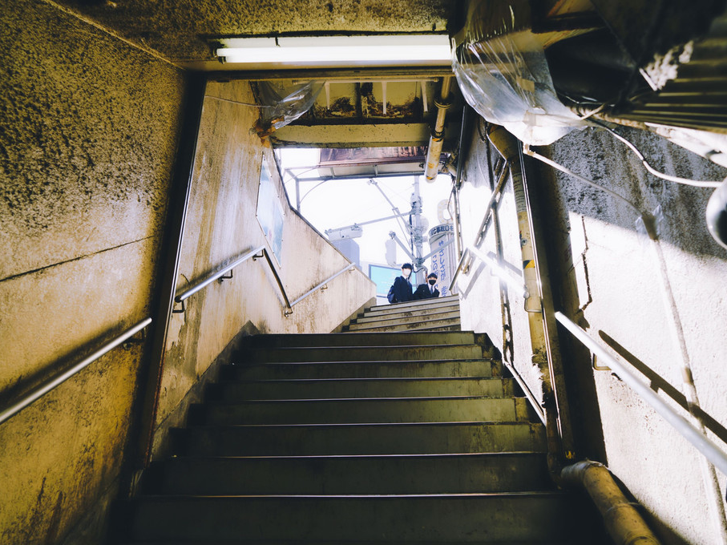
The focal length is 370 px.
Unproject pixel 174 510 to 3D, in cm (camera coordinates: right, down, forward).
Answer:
(-87, 110, 172)

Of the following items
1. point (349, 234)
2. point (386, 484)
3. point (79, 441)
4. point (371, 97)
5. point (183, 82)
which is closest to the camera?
point (79, 441)

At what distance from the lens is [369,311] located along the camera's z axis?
24.6ft

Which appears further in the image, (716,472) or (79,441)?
(79,441)

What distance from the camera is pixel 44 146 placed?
4.78 ft

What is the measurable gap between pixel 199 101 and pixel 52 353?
1.75 meters

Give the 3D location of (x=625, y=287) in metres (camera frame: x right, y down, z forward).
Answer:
(1.05, 0.06, 1.45)

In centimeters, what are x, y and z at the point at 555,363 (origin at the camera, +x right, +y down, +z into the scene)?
(103, 48, 194)

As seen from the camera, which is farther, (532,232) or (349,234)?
(349,234)

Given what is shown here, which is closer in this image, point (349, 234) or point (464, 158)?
point (464, 158)

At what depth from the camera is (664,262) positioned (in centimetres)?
122

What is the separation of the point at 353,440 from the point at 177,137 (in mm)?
2128

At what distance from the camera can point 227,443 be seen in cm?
217

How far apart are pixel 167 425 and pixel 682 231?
2.55 m

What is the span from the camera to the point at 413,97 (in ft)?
13.9

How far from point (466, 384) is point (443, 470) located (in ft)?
2.53

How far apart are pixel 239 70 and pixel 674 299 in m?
2.73

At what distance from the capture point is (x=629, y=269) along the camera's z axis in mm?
1423

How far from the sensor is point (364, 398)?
240 cm

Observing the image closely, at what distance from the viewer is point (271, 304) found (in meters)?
4.35

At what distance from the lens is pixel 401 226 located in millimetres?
17756

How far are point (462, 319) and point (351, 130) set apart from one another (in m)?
2.81

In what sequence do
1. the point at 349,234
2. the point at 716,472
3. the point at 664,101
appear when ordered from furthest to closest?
the point at 349,234 > the point at 716,472 > the point at 664,101
